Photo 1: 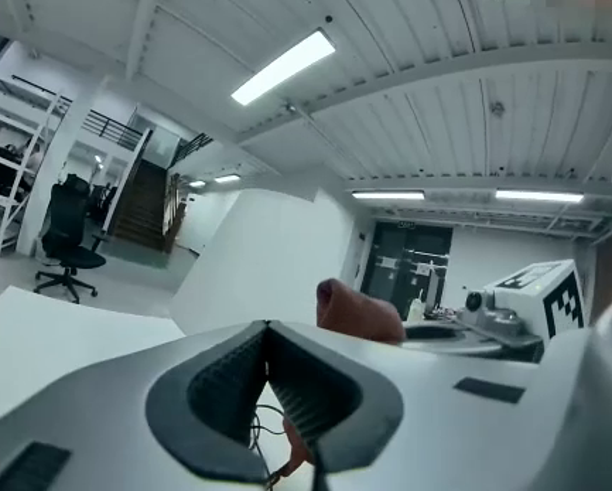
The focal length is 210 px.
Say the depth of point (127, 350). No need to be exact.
0.4 meters
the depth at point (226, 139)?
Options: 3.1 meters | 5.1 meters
3.1 meters
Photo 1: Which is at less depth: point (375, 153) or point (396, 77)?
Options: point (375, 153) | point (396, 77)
point (396, 77)
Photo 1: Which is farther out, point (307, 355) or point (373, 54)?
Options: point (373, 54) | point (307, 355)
point (373, 54)
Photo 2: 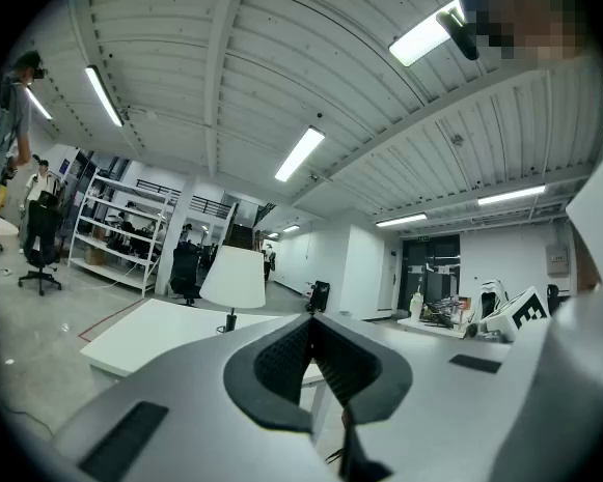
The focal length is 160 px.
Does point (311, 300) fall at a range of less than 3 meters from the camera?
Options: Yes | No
No
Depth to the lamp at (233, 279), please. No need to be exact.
0.5 meters
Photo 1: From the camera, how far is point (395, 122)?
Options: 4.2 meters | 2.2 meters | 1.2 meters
2.2 meters
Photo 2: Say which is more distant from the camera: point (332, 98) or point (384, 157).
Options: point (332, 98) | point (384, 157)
point (384, 157)
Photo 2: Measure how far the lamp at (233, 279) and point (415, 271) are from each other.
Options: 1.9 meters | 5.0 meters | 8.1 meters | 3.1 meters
5.0 meters
